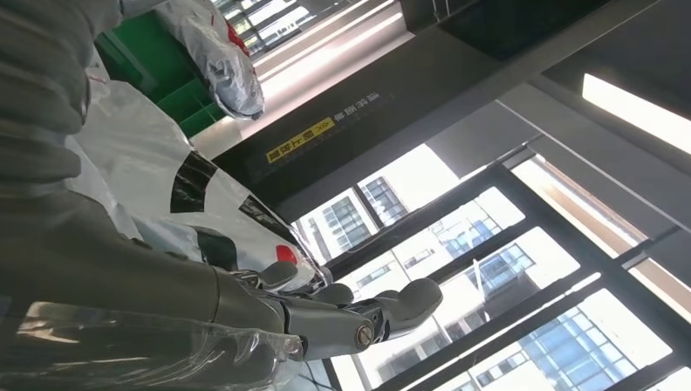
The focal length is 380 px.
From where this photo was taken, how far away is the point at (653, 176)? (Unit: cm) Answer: around 232.2 cm
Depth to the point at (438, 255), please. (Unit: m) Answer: around 3.257 m
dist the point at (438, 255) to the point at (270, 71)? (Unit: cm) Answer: around 280.6 cm
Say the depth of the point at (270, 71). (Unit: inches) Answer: around 171.3 in
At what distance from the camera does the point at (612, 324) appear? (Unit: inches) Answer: around 97.2 in
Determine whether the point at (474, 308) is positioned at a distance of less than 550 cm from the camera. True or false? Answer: true
